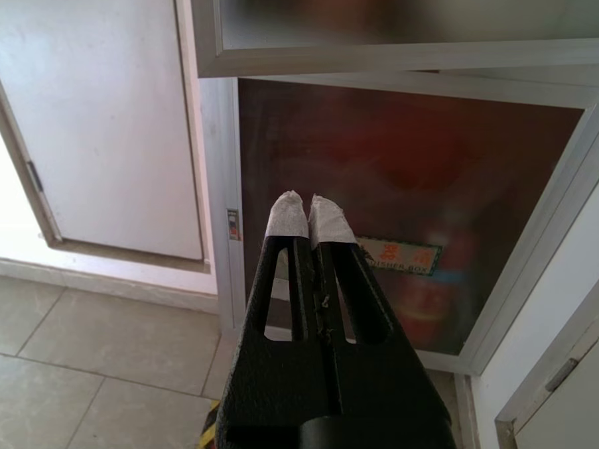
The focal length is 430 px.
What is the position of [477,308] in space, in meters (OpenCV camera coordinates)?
(0.388, 0.183, 0.975)

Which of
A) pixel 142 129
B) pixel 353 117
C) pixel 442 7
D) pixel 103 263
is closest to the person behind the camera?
pixel 442 7

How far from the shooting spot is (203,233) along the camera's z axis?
4.142 feet

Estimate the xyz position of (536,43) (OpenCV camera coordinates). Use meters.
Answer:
(0.305, -0.234, 0.578)

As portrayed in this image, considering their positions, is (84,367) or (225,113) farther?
(84,367)

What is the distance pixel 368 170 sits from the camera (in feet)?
2.633

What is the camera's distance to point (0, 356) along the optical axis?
124.6cm

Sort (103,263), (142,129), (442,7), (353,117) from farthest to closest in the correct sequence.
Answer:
(103,263) > (142,129) > (353,117) > (442,7)

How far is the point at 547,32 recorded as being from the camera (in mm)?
574

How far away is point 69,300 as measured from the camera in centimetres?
142.1

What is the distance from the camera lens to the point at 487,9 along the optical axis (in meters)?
0.542

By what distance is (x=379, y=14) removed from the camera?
52.5 cm

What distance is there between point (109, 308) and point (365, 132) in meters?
1.091

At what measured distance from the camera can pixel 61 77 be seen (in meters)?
1.004

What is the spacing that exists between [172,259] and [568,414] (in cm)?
106.3

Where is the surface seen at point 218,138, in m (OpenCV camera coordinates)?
(-0.154, -0.161, 0.805)

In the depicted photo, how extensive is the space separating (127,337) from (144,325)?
6.6cm

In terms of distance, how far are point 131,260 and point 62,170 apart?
344mm

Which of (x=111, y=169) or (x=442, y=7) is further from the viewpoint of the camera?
(x=111, y=169)

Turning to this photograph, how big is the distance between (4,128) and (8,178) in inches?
6.48

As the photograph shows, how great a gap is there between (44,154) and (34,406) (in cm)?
70.0

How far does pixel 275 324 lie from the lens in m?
1.165

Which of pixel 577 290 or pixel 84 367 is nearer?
pixel 577 290
